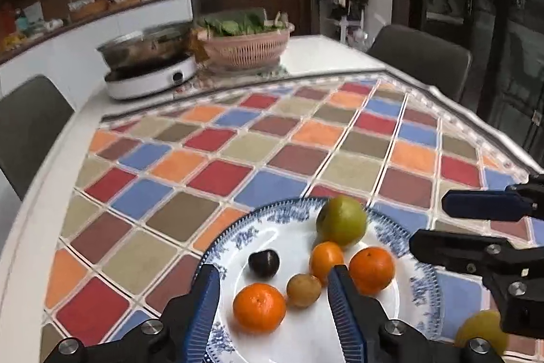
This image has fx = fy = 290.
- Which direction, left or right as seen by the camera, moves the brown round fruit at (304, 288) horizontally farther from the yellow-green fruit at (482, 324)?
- left
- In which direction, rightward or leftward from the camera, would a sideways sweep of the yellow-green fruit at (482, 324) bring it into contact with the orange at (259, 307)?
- leftward
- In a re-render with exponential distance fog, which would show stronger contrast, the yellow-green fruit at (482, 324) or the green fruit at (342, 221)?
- the yellow-green fruit
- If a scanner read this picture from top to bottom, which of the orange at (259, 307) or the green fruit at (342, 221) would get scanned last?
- the orange
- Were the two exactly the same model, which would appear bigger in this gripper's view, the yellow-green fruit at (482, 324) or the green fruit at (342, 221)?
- the yellow-green fruit
